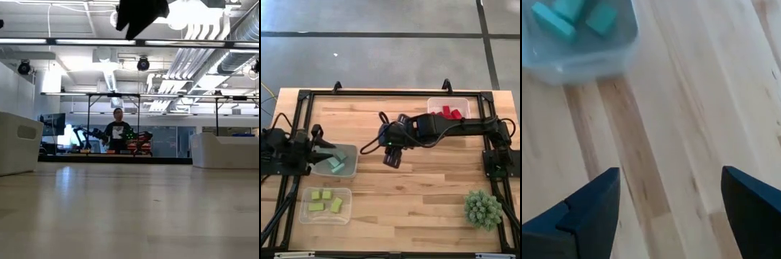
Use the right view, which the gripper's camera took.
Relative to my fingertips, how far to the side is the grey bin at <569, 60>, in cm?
About 10 cm to the left, I think.
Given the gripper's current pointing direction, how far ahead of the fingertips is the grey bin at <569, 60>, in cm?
Approx. 19 cm.
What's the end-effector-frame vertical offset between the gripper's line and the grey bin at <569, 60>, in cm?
3 cm up relative to the gripper axis.
